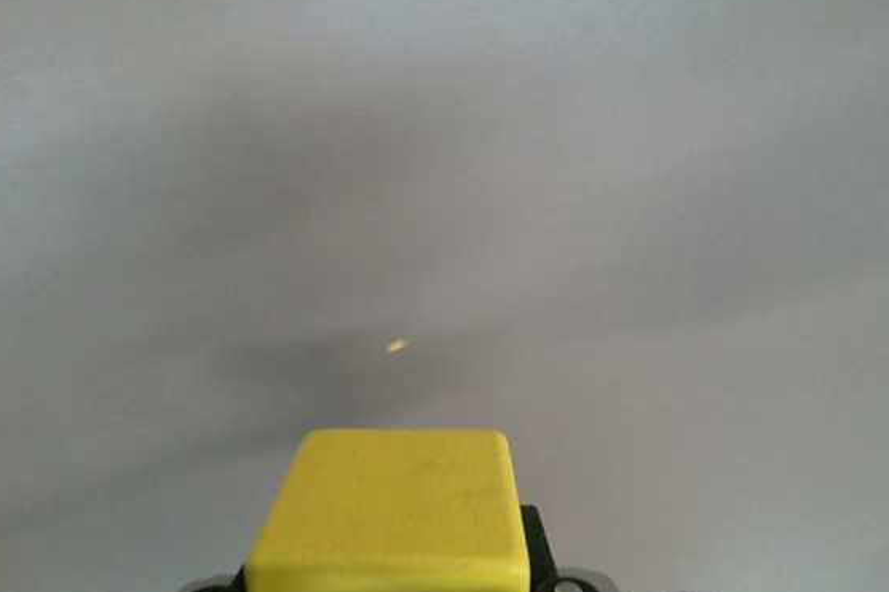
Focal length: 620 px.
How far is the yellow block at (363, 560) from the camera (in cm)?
10.7
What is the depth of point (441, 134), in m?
0.237
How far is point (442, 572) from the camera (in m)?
0.104
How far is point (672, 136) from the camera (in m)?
0.240
